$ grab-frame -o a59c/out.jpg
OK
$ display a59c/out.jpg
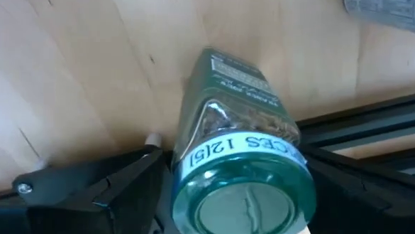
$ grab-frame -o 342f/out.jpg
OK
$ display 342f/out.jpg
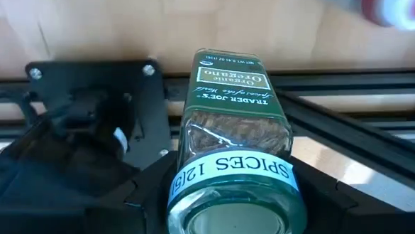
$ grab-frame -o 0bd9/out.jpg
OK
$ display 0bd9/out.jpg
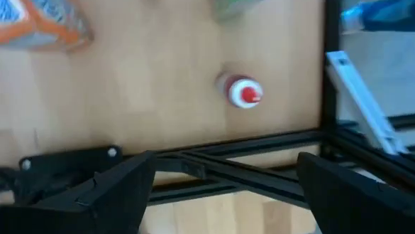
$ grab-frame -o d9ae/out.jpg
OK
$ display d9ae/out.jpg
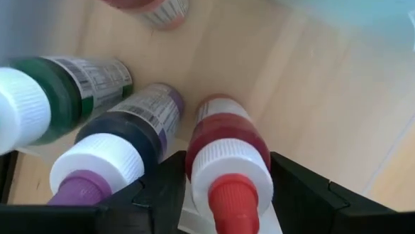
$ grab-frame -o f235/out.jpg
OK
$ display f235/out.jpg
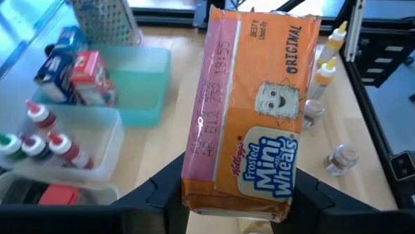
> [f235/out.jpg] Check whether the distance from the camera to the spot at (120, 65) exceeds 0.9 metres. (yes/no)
no
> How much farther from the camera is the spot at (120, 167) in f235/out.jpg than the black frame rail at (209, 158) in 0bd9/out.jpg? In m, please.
0.155 metres
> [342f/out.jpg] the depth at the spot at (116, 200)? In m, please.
0.060 metres
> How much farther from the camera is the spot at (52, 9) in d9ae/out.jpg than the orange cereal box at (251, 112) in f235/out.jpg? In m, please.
0.075 metres
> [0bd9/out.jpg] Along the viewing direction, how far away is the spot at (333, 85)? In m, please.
0.329 metres
